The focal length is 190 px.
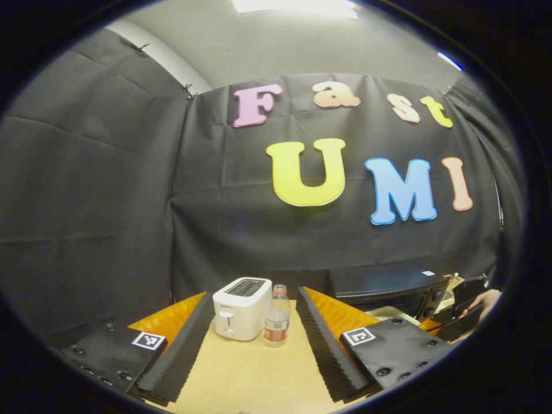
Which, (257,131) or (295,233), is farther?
(257,131)

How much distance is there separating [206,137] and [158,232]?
652mm

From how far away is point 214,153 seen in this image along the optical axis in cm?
89.0

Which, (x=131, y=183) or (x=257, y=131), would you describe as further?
(x=257, y=131)

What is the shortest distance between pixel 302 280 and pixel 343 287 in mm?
340

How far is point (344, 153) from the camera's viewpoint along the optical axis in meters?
0.777

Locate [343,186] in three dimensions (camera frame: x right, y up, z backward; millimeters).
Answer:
(285, 99, -732)

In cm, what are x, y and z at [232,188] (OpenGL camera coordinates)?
(-19.9, 9.9, -82.6)

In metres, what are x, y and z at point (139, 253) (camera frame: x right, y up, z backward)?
(-0.563, -0.224, -0.590)

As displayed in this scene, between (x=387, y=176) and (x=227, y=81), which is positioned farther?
(x=227, y=81)

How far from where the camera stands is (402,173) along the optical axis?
0.708m

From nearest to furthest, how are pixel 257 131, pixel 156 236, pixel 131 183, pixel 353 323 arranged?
1. pixel 353 323
2. pixel 131 183
3. pixel 156 236
4. pixel 257 131

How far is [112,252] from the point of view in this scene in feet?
1.548

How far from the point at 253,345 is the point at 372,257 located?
0.594 meters

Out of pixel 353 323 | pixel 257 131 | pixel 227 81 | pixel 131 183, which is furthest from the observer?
pixel 227 81

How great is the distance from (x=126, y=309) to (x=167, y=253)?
14.86 inches

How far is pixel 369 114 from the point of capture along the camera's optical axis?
78.2 centimetres

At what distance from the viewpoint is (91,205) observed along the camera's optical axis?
417 millimetres

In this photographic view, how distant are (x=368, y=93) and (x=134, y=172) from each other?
4.404ft

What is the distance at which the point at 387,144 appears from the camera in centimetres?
74.5

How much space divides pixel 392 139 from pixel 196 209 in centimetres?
106.3

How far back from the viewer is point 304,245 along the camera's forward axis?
2.457 ft

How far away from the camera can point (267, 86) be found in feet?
3.139
